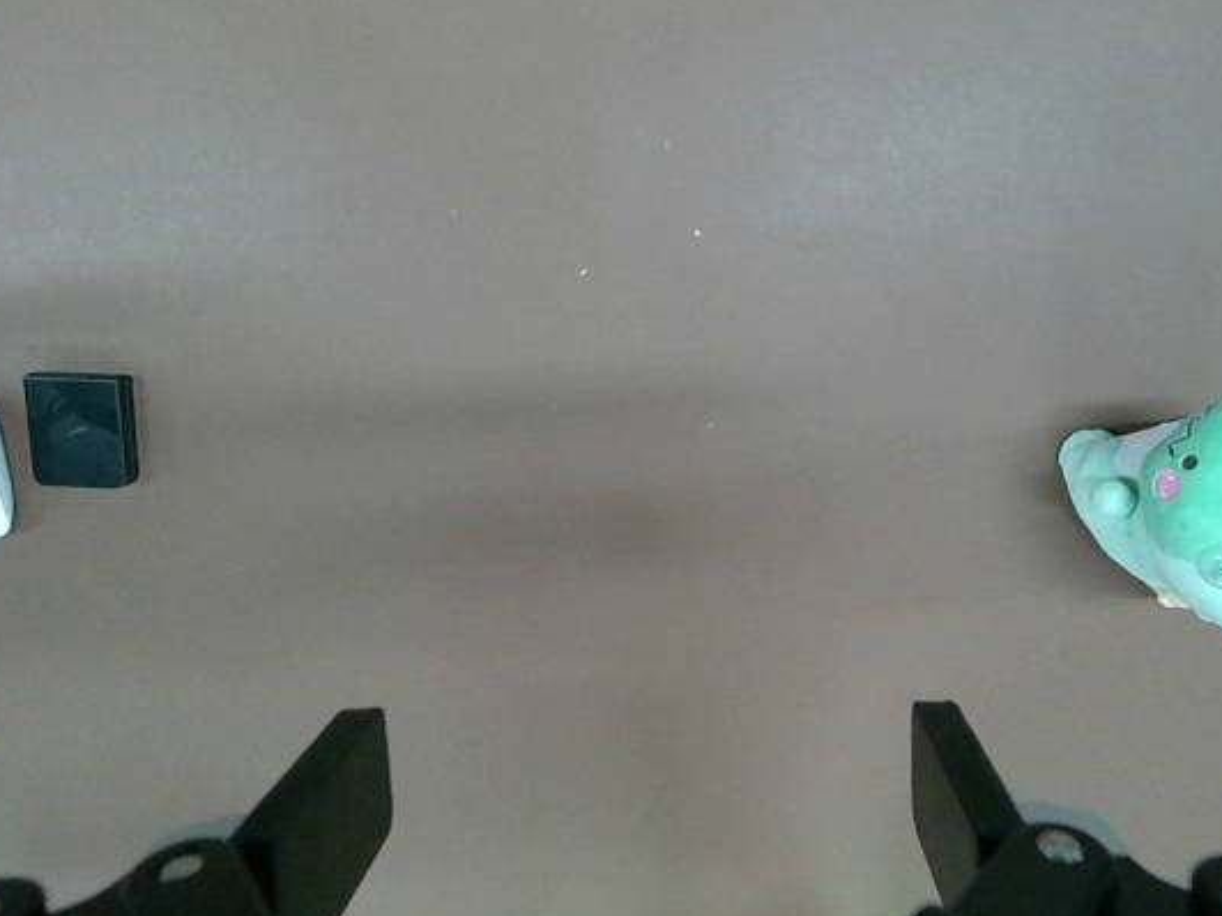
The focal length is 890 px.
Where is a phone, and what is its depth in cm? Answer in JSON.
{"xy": [83, 429], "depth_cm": 63.8}
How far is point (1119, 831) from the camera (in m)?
0.657
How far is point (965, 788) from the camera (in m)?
0.120
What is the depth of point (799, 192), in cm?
59.5
